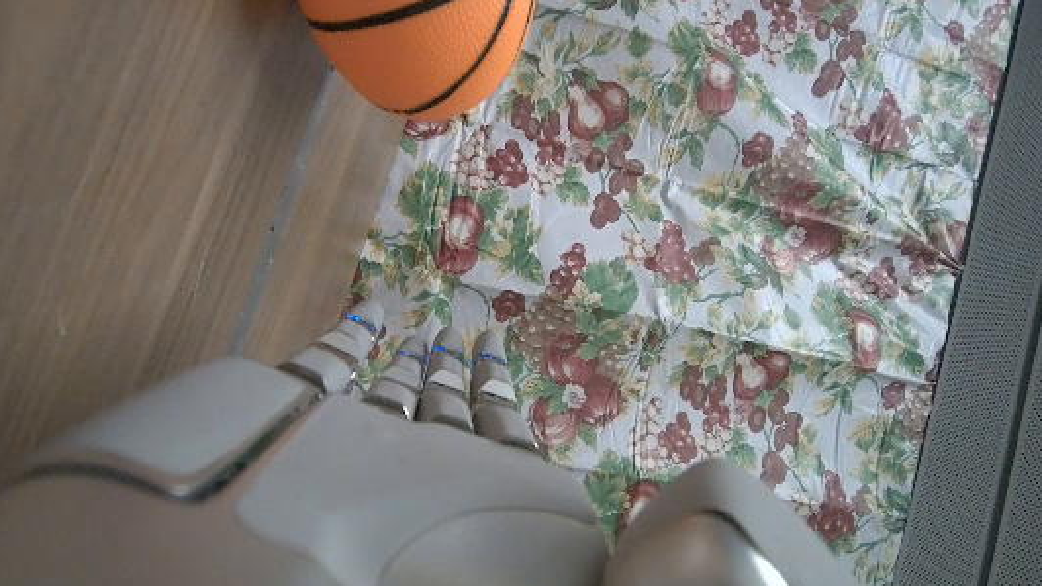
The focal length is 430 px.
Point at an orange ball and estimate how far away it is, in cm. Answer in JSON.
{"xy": [418, 16], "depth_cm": 17.3}
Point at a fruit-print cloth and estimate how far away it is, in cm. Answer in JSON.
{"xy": [684, 212], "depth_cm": 62.1}
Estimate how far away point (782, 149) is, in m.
0.60
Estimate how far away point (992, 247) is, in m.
1.12
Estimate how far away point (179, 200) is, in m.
0.17
